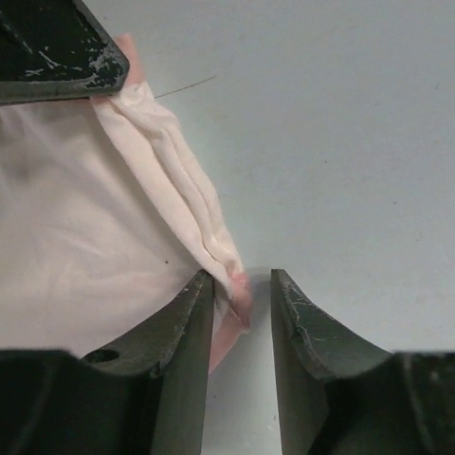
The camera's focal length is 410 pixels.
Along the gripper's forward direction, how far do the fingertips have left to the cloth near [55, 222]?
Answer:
2.3 cm
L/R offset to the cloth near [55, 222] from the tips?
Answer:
7.3 cm left
